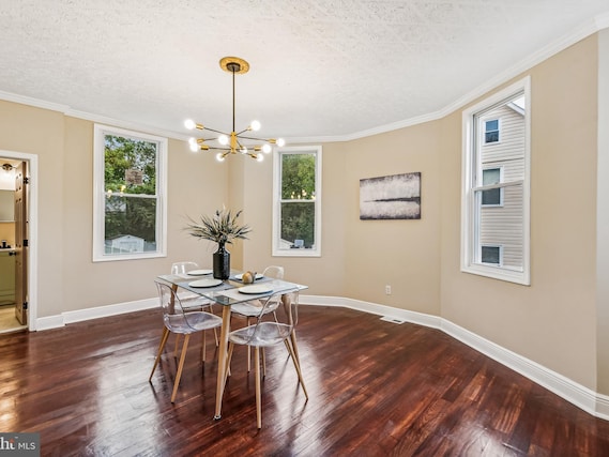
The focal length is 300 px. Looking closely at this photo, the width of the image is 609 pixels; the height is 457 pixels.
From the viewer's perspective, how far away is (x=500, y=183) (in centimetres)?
303

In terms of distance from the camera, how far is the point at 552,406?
2214 mm

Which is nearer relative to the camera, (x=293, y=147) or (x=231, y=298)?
(x=231, y=298)

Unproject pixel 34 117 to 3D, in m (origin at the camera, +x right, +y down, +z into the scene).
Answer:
(-3.19, -1.32, 3.61)

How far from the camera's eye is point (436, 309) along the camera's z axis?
3.87 m

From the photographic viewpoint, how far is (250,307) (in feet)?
10.1

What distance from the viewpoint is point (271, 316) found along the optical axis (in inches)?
158

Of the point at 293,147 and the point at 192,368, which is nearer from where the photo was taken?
the point at 192,368

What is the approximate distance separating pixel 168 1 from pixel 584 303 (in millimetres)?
3573

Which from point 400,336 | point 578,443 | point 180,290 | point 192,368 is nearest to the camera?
point 578,443

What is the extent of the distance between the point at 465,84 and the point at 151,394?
3993 millimetres

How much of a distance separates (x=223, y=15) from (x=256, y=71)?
75 cm

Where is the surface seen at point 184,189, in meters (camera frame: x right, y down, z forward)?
(-1.94, -0.62, 4.93)

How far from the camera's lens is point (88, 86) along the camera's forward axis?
3208 millimetres

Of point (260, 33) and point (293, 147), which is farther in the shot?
point (293, 147)

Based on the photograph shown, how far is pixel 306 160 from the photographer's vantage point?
4.99m

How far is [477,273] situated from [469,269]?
0.14m

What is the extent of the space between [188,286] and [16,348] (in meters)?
2.23

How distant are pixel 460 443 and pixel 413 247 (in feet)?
8.26

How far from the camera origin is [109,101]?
11.8 ft

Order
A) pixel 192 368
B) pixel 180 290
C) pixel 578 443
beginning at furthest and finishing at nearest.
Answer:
1. pixel 180 290
2. pixel 192 368
3. pixel 578 443

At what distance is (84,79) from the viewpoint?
3.06 meters

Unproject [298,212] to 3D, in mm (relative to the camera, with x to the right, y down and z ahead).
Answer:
(-102, -265, 5002)
